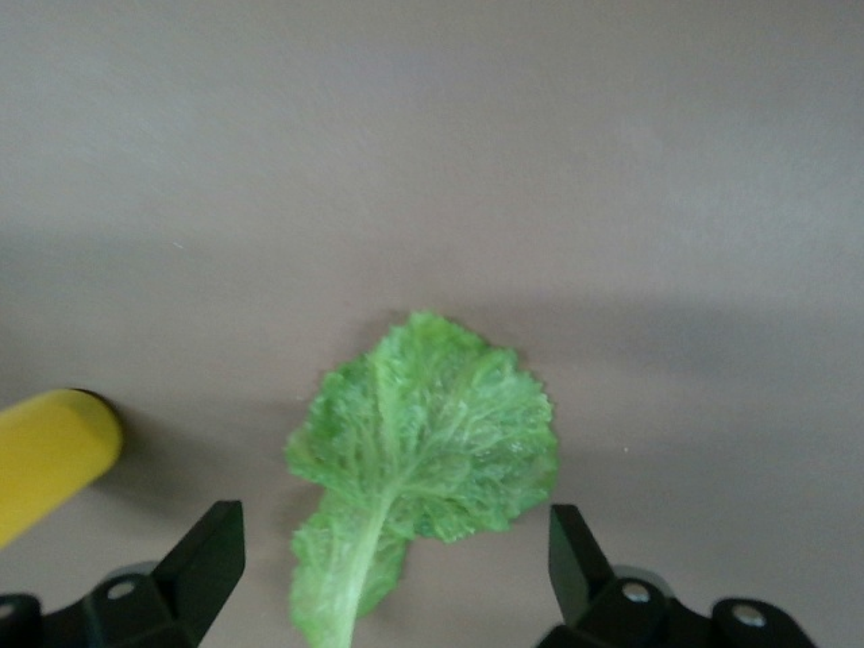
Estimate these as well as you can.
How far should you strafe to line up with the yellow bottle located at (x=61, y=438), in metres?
left by 0.148 m

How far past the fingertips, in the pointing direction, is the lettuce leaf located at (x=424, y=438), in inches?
3.0 in

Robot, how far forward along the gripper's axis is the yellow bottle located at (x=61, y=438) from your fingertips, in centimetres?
5.9 cm

